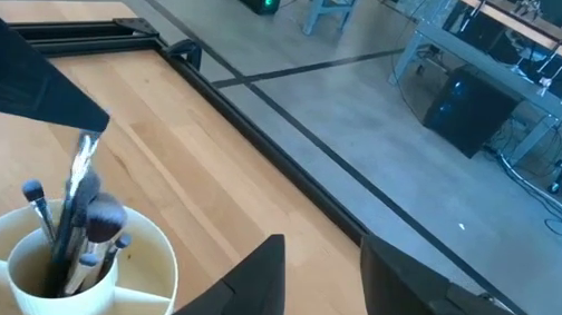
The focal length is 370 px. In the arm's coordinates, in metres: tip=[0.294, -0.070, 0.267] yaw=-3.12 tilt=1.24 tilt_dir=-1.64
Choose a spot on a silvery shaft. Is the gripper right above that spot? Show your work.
Silvery shaft: pixel (78, 178)
Going straight down, the gripper lands: below the picture
Offset right in the picture ~ -0.127 m
Offset up in the picture ~ 0.112 m
Picture right, in the arm's axes = (cos(yaw), sin(yaw)) = (cos(-3.12), sin(-3.12)) = (-1.000, -0.022)
Picture up, in the arm's axes = (-sin(yaw), cos(yaw)) = (0.022, -1.000)
Move = offset right * picture right + offset up * picture up = -0.127 * (-1.000, -0.022) + 0.112 * (0.022, -1.000) = (0.129, -0.109) m
Target = tip + move = (0.294, -0.070) + (0.129, -0.109) = (0.423, -0.179) m
Length of the move = sqrt(0.129**2 + (-0.109)**2) = 0.169 m
Lined up (within 0.02 m)? 0.169 >= 0.02, so no
